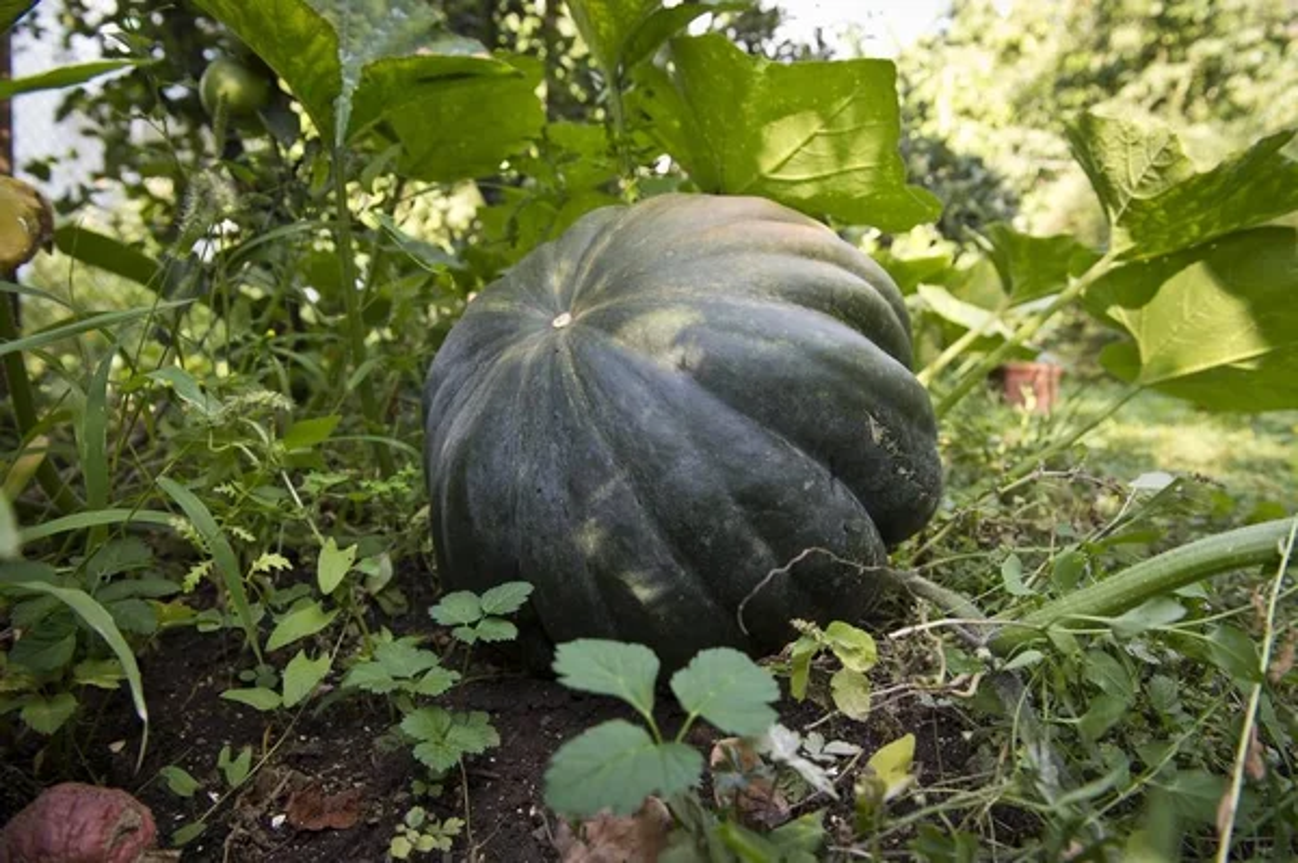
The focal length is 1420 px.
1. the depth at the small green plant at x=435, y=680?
roughly 80.1 cm
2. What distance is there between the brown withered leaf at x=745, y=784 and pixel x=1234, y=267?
roughly 67.5 cm
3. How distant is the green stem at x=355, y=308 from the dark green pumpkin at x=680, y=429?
roughly 35.5 cm
